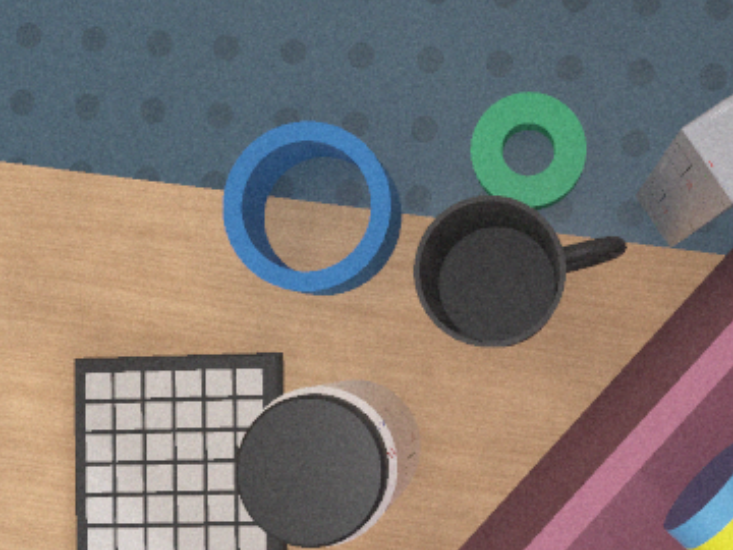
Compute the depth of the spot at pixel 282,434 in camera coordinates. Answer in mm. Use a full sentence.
Measured from the camera, the spot at pixel 282,434 is 474 mm away.
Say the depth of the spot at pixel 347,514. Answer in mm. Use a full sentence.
The distance between the lens and the spot at pixel 347,514 is 465 mm.
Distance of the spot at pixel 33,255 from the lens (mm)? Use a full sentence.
The picture puts the spot at pixel 33,255 at a depth of 641 mm.
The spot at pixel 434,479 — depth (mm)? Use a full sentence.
The depth of the spot at pixel 434,479 is 587 mm.
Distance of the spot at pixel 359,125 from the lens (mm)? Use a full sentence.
The camera depth at the spot at pixel 359,125 is 612 mm.
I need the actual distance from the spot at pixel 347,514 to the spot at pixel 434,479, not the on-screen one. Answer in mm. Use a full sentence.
The spot at pixel 347,514 and the spot at pixel 434,479 are 132 mm apart.
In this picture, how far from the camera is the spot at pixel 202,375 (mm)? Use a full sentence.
The distance between the camera and the spot at pixel 202,375 comes out to 602 mm.
